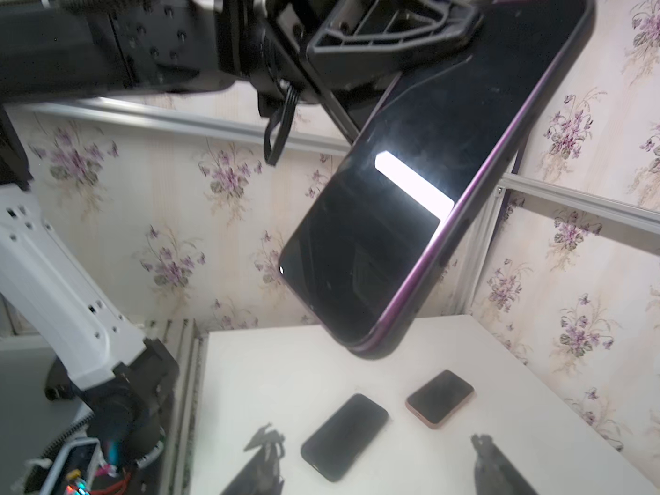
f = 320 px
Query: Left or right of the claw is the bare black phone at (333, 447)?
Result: left
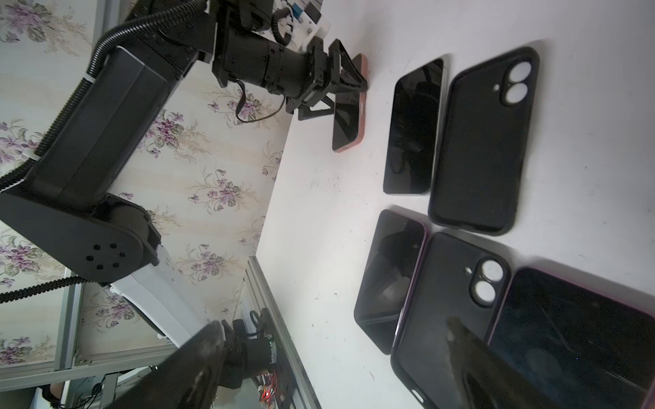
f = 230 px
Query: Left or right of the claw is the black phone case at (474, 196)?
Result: right
